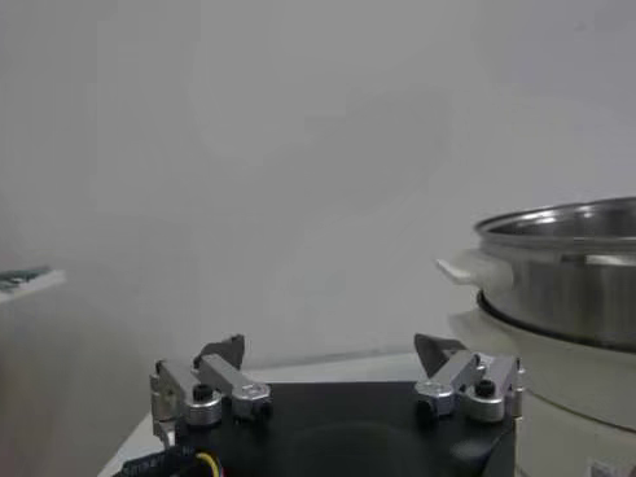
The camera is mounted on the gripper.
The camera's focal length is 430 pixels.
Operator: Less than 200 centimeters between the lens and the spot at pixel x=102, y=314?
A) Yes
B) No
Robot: A
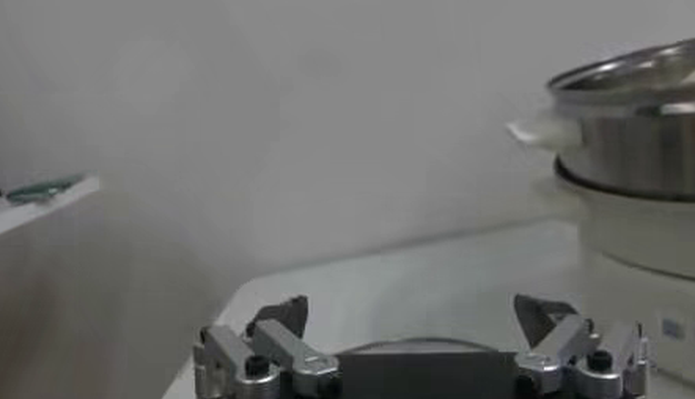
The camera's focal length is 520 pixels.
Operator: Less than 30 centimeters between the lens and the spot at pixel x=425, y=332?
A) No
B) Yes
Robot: A
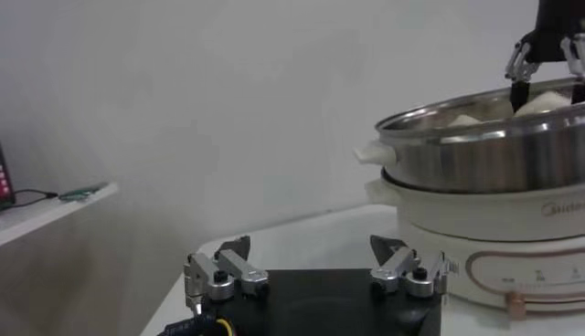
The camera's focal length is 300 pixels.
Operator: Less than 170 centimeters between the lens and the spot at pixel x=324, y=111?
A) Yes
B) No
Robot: A
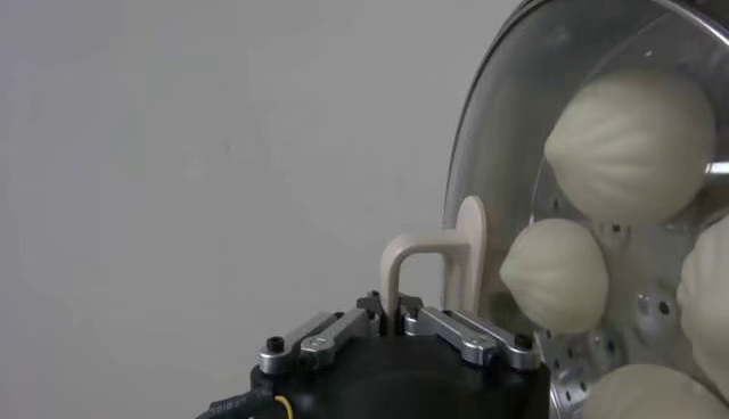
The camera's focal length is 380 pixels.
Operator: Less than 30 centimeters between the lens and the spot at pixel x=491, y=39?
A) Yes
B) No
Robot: B
